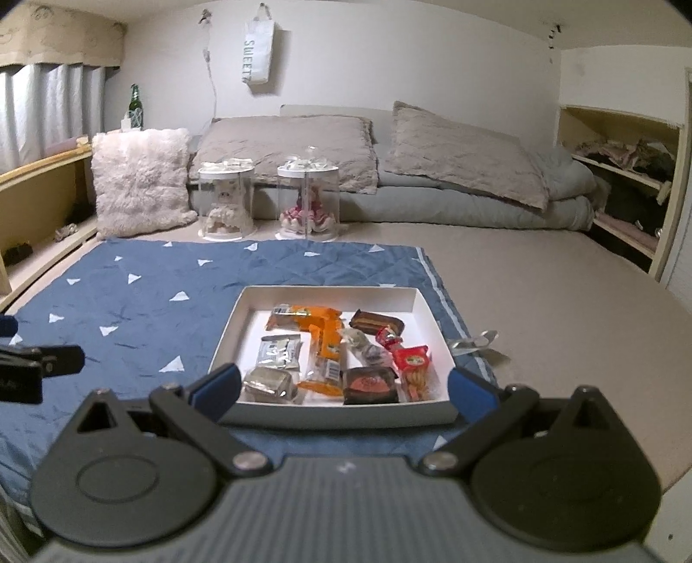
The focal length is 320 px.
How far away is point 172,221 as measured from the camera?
959 millimetres

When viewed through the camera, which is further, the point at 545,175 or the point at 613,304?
the point at 545,175

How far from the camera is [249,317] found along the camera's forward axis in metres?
0.571

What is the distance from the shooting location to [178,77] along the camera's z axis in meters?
1.100

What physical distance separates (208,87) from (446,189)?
1.162m

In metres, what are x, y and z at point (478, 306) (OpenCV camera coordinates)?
(0.293, 0.025, 0.664)

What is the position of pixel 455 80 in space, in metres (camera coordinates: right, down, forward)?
(0.517, -1.012, 1.201)

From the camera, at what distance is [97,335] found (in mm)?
466

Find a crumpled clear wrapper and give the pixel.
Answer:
(475, 340)

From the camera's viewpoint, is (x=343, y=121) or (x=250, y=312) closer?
(x=250, y=312)

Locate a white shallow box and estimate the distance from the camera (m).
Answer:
(421, 307), 0.566 m

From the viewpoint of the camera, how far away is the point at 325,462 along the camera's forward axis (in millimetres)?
58

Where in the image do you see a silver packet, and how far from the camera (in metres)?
[279,350], 0.485 metres

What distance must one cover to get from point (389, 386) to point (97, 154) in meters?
1.094

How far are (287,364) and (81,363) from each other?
32.6 cm

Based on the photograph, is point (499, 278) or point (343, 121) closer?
point (499, 278)

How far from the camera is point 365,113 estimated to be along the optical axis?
127.6 centimetres

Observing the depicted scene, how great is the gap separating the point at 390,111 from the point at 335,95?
10.12 inches

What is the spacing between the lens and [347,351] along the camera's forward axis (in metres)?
0.506

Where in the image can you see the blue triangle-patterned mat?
(143,298)

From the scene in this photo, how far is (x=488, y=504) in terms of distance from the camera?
1.65 inches
